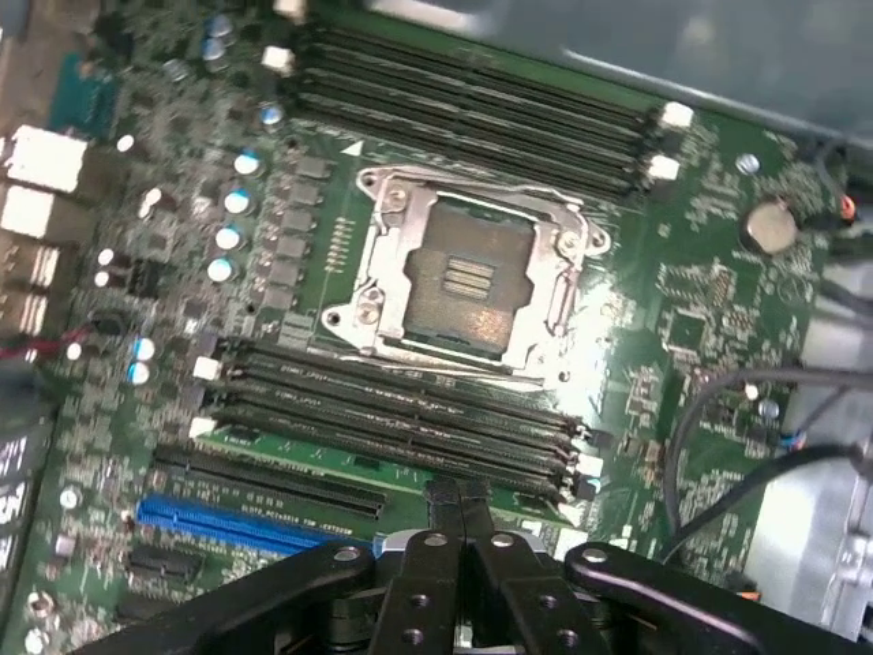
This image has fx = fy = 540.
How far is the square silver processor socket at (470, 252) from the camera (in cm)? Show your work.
Real span ≈ 7.5 cm
Edge pixels: (451, 372), (482, 182)
Apparent span = √((482 − 451)² + (372 − 182)²) = 193 px
Depth = focal length × real span / apparent span = 540 × 7.5 / 193 = 21.0 cm
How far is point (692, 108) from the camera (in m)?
0.217
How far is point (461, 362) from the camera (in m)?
0.212
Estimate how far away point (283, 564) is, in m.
0.096
